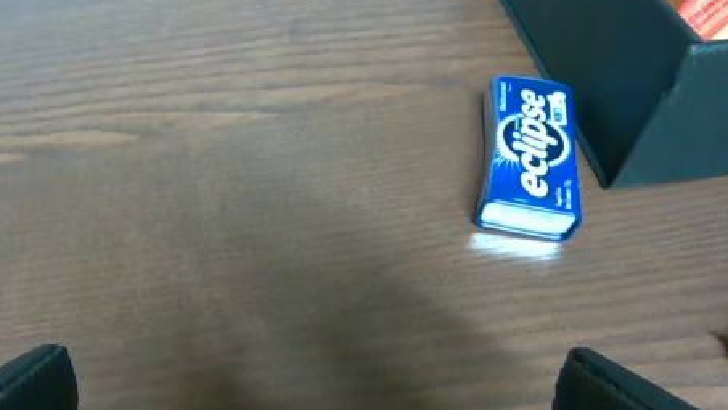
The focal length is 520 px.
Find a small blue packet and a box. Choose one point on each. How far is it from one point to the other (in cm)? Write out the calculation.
Small blue packet: at (529, 200), depth ≈ 21.0 cm
Box: at (698, 108), depth ≈ 19.7 cm
Gap in the image plane ≈ 6.9 cm
Depth gap = 21.0 - 19.7 = 1.3 cm
Straight-line distance = √(gap in the image plane² + depth gap²) = √(6.9² + 1.3²) = 7.0 cm
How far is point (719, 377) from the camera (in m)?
0.184
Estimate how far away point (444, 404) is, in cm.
18.6
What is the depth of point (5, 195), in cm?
26.1
